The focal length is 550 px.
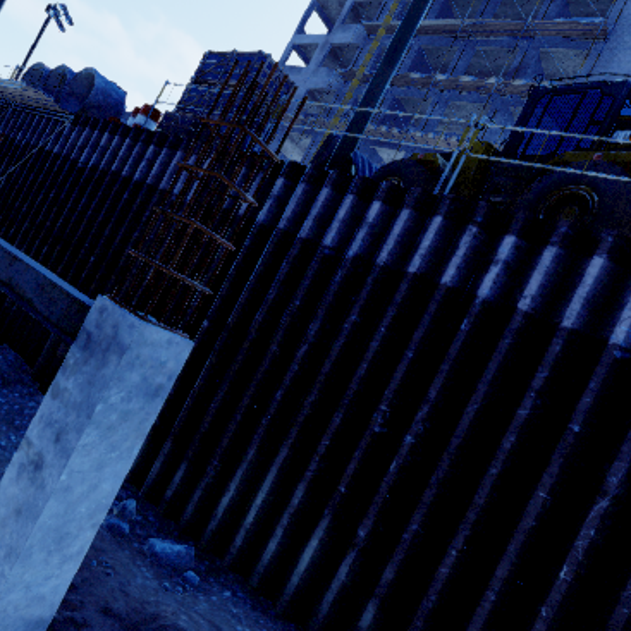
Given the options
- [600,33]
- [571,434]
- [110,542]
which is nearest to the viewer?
[571,434]

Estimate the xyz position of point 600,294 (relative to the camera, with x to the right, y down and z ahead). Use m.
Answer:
(3.17, -0.26, 6.89)

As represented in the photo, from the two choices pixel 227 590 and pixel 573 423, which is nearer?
pixel 573 423

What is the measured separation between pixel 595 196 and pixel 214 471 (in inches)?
286

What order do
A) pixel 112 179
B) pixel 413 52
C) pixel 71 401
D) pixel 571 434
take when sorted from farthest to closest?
pixel 413 52 > pixel 112 179 > pixel 571 434 > pixel 71 401

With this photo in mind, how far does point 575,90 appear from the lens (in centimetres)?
1149

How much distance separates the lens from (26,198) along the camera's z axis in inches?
555

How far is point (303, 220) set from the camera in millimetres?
9290

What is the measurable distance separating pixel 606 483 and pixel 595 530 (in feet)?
1.55

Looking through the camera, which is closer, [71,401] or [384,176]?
[71,401]

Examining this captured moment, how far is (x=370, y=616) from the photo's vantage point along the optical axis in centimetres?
687

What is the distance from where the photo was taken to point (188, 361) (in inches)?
369

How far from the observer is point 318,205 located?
905 centimetres

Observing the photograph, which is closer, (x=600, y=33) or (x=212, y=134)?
(x=212, y=134)

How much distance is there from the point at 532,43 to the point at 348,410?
35390 millimetres

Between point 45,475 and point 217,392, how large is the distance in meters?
5.18

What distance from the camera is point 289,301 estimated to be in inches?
352

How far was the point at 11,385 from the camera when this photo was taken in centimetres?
1081

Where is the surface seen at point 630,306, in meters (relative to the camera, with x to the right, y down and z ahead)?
(3.34, -0.12, 6.63)

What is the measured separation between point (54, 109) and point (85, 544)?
13570mm

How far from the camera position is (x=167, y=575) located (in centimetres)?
707

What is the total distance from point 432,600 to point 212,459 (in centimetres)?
361

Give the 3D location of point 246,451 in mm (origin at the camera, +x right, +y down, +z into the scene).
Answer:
(-1090, 2035, 8334)
